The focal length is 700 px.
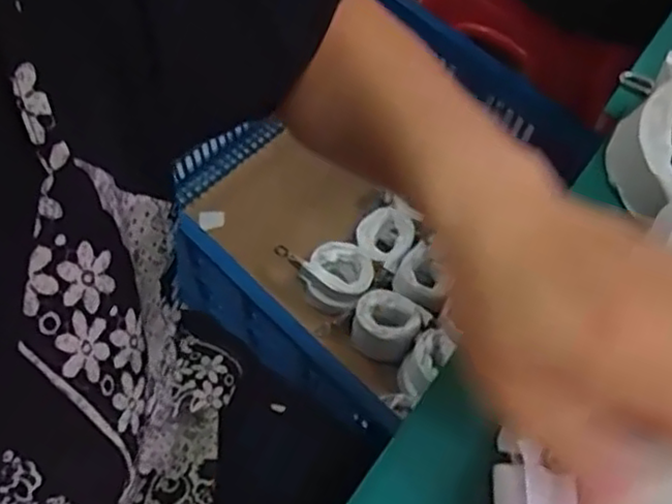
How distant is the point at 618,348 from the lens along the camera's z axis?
198mm

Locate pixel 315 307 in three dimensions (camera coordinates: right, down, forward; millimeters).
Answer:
(-35, 97, 1229)

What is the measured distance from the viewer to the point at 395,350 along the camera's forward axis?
116.7cm

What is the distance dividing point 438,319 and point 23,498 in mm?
923

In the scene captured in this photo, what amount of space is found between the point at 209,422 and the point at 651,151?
364mm

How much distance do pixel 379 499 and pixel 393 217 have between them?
0.84 m

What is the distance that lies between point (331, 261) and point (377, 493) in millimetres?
775

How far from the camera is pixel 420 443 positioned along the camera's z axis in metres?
0.43

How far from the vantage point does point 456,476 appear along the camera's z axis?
0.41 m

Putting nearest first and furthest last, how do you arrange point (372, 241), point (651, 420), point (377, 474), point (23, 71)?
point (651, 420)
point (23, 71)
point (377, 474)
point (372, 241)

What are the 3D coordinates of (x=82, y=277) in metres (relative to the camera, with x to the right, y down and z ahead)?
(-0.094, 0.009, 0.259)

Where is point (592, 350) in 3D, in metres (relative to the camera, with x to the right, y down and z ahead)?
(0.073, 0.028, 0.200)

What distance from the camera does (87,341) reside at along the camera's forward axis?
0.885ft

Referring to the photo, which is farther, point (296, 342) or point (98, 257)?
point (296, 342)

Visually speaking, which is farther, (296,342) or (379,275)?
(379,275)

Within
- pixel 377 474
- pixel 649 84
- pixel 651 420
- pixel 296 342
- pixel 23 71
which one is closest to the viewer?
pixel 651 420

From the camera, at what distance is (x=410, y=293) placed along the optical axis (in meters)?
1.16

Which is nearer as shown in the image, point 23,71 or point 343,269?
point 23,71

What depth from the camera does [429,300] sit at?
3.772 feet

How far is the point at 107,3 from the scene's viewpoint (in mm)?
255

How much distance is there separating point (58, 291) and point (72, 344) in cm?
2.3

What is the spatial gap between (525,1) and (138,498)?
0.86 metres

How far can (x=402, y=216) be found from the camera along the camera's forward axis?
122.0cm
